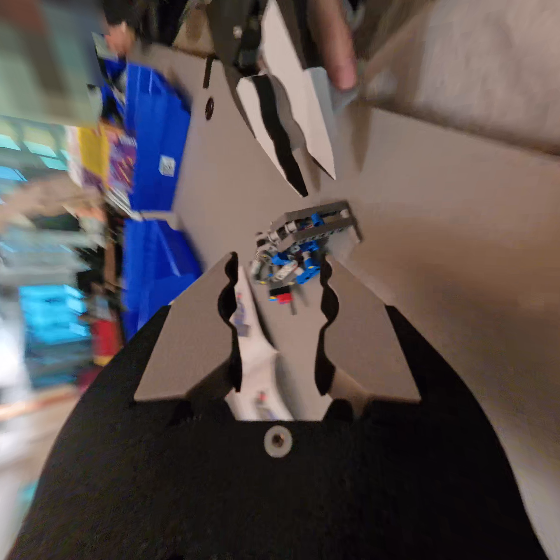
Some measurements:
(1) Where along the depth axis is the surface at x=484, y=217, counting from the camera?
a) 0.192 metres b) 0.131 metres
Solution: b
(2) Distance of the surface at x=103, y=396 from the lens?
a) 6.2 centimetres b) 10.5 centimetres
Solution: a
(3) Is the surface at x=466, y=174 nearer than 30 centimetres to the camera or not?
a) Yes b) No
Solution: a
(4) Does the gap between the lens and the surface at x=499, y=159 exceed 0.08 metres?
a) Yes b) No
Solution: a
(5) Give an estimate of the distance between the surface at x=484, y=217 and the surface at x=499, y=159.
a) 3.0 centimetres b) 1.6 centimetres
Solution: a
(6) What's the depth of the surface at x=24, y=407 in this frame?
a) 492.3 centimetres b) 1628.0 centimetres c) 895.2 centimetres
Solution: a
